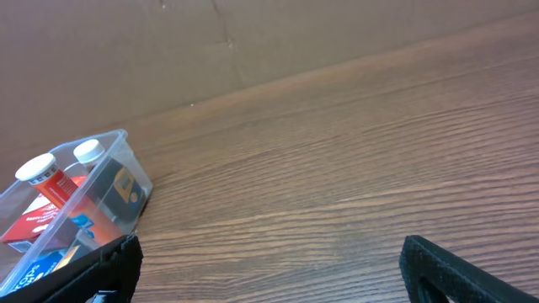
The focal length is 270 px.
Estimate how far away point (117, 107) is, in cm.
66.8
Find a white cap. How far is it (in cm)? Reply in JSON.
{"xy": [88, 151], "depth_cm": 32.9}
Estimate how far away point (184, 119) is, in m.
0.595
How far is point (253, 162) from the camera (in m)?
0.406
